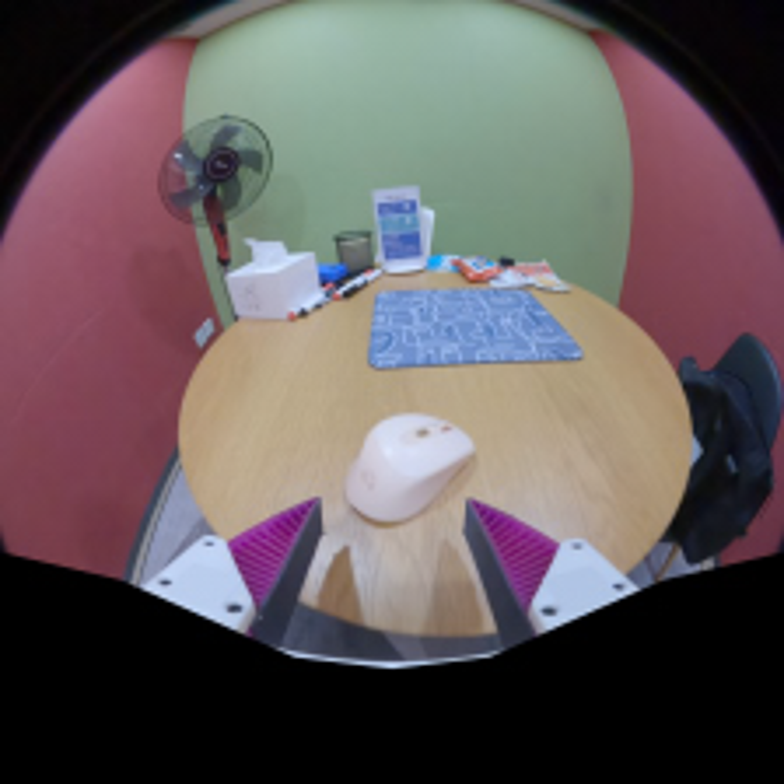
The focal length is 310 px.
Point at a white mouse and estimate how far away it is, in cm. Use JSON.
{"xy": [400, 467], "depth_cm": 21.5}
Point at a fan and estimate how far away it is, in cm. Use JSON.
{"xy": [215, 173], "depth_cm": 67.4}
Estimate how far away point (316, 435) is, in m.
0.29
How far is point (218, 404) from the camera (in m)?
0.34
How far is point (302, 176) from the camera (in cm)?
111.8
